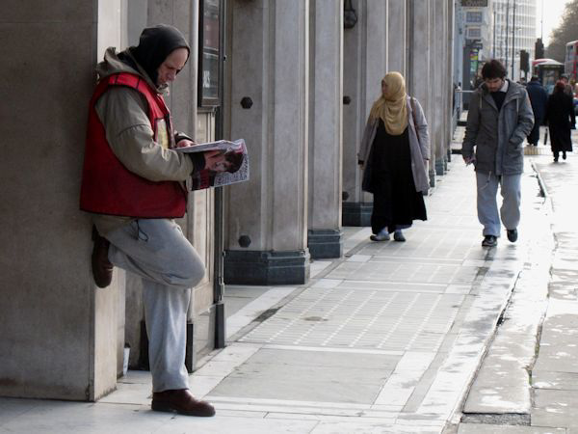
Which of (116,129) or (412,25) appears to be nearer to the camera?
(116,129)

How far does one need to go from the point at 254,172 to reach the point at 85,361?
451cm

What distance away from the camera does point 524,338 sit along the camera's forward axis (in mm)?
8562

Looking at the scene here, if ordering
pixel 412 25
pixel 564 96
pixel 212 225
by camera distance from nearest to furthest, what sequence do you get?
pixel 212 225, pixel 412 25, pixel 564 96

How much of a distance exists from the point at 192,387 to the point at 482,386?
147 centimetres

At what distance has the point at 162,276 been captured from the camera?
6176 mm

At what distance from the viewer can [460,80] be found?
58312 mm

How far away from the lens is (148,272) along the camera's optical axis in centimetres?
621

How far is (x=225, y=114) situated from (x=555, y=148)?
1991 centimetres

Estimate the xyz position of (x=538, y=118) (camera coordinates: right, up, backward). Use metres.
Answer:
(6.15, 2.44, -34.69)

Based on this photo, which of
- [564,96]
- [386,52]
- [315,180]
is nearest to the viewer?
[315,180]

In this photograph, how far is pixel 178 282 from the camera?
6.18m

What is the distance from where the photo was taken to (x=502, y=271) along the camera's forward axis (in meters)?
11.8

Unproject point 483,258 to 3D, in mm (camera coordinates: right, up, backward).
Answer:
(1758, -379, -12711)

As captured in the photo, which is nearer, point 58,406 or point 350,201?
point 58,406

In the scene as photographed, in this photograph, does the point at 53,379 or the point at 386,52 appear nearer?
the point at 53,379

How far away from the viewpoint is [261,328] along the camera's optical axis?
8867 mm

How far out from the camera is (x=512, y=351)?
8.11m

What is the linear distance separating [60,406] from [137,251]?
0.85 metres

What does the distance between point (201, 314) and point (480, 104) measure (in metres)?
6.28

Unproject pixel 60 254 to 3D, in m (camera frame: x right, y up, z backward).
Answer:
(-1.05, -0.17, -6.47)

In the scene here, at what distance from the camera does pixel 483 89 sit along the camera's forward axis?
525 inches

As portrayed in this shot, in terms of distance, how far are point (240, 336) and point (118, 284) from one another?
1.73 m
